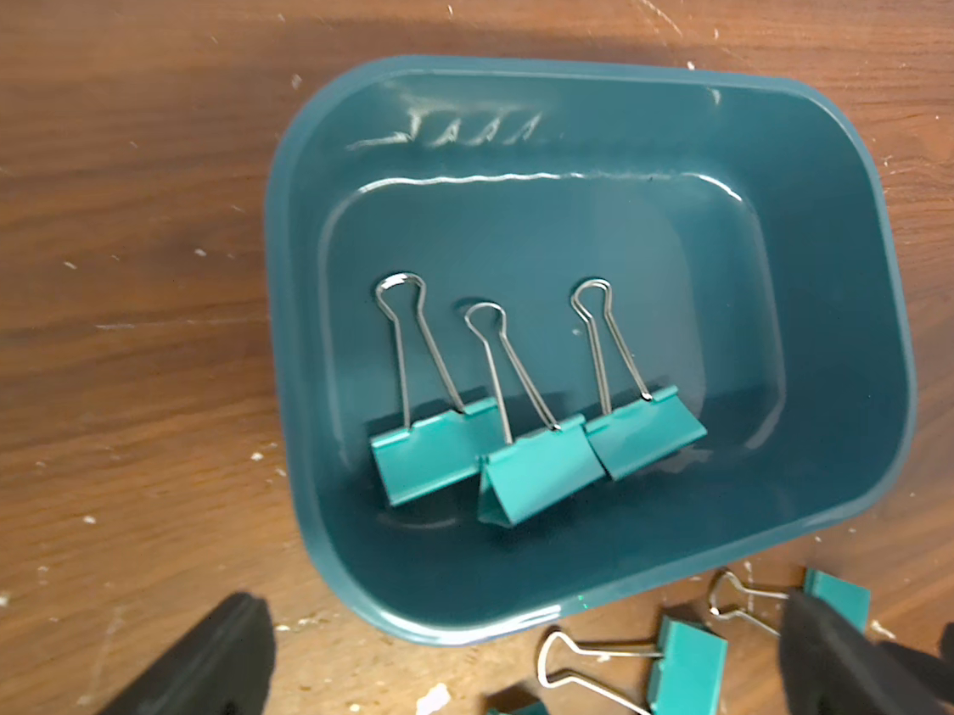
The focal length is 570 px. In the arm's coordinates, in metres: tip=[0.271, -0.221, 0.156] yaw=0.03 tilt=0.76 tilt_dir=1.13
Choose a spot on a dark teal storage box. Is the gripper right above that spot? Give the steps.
Dark teal storage box: pixel (840, 293)
Going straight down, the gripper lands at: (383, 487)
Offset right in the picture: about 0.199 m
Offset up in the picture: about 0.073 m
Picture right, in the arm's axes = (cos(yaw), sin(yaw)) = (cos(0.03), sin(0.03)) = (1.000, 0.030)
Picture up, in the arm's axes = (-sin(yaw), cos(yaw)) = (-0.030, 1.000)
Move = offset right * picture right + offset up * picture up = 0.199 * (1.000, 0.030) + 0.073 * (-0.030, 1.000) = (0.197, 0.079) m
Target = tip + move = (0.271, -0.221) + (0.197, 0.079) = (0.468, -0.142) m
Length of the move = sqrt(0.197^2 + 0.079^2) = 0.212 m
Lined up (within 0.02 m)? 0.212 >= 0.02, so no
